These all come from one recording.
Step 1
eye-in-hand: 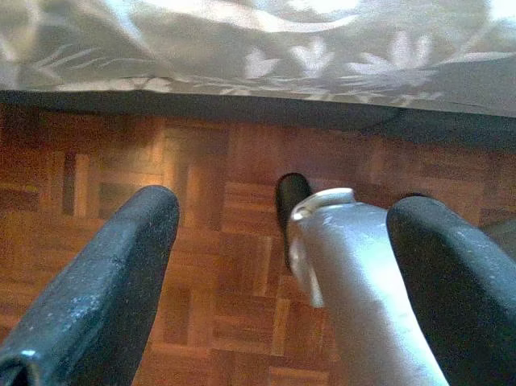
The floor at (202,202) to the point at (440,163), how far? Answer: about 18.9 inches
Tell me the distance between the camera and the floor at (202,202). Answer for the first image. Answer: about 25.7 inches
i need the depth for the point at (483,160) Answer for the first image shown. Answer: about 24.9 inches
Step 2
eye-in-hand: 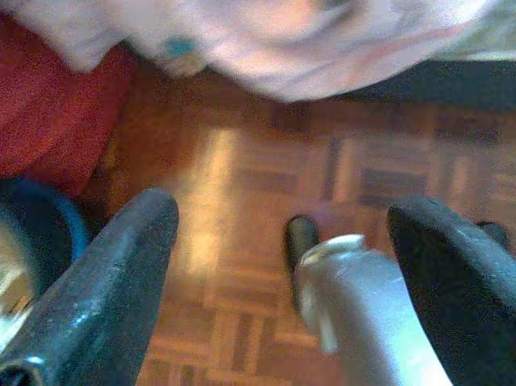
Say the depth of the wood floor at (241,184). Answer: about 26.2 inches
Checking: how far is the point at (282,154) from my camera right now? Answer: about 25.8 inches
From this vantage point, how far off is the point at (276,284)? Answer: about 26.0 inches
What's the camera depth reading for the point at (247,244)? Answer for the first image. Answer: about 25.9 inches
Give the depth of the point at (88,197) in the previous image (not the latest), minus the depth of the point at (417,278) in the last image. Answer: 22.5 inches
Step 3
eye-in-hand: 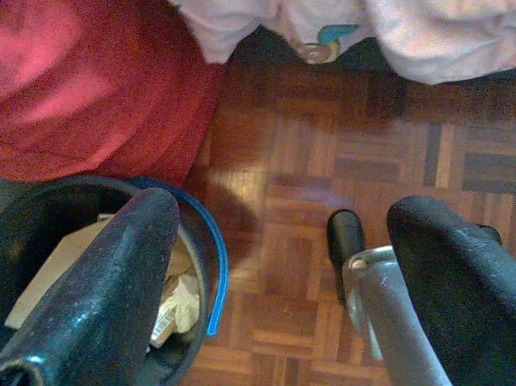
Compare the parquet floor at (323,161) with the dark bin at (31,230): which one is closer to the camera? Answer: the dark bin
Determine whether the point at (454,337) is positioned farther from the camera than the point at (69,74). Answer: no
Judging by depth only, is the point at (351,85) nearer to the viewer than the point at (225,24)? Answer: no
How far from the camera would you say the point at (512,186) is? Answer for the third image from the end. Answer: about 25.1 inches
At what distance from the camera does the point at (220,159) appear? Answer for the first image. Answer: about 25.3 inches
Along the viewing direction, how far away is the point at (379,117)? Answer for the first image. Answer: about 15.8 inches
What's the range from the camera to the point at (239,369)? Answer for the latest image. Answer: about 26.9 inches
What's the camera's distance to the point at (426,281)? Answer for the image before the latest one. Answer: about 3.2 inches
